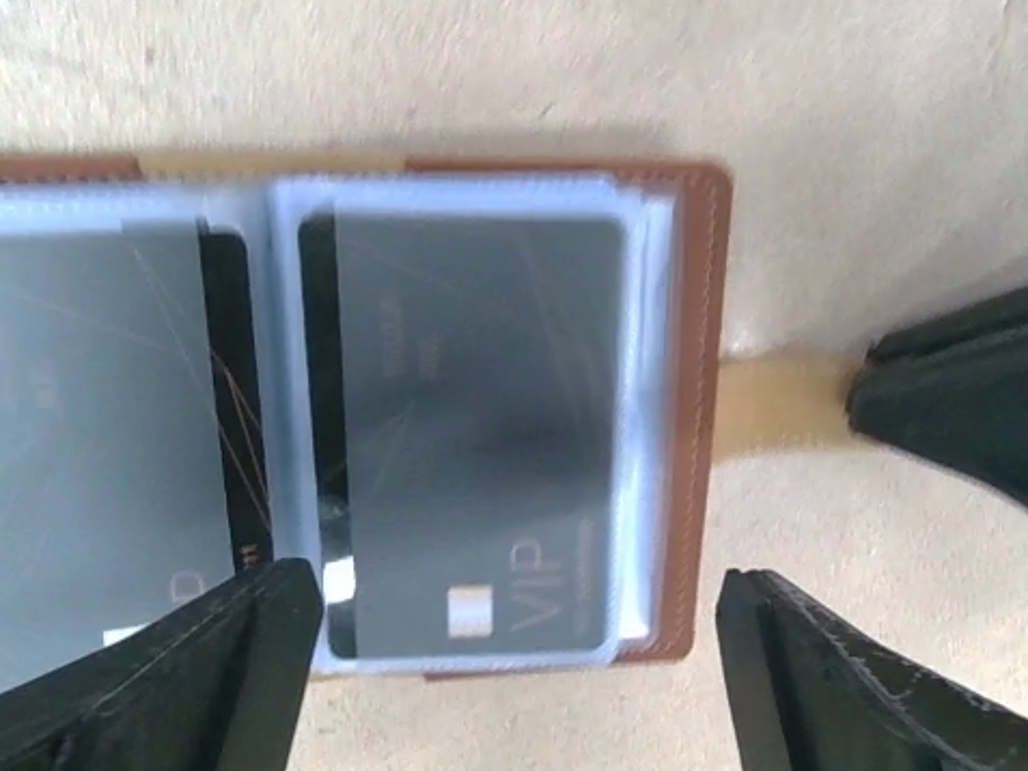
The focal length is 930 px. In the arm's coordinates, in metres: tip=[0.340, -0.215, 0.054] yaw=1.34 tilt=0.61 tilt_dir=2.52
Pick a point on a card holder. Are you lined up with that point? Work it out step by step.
Card holder: pixel (39, 332)
Going straight down, the gripper lands at: (486, 524)
Gap right in the image: about -0.071 m
Gap up in the image: about 0.039 m
Image right, in the arm's axes = (cos(yaw), sin(yaw)) = (cos(1.34), sin(1.34)) = (0.229, 0.973)
Image up, in the arm's axes = (-sin(yaw), cos(yaw)) = (-0.973, 0.229)
Move = gap right * image right + gap up * image up = -0.071 * (0.229, 0.973) + 0.039 * (-0.973, 0.229) = (-0.054, -0.060) m
New position = tip + move = (0.340, -0.215) + (-0.054, -0.060) = (0.286, -0.275) m
Length of the move = sqrt((-0.054)^2 + (-0.060)^2) = 0.081 m
Lined up (within 0.02 m)? 0.081 >= 0.02, so no
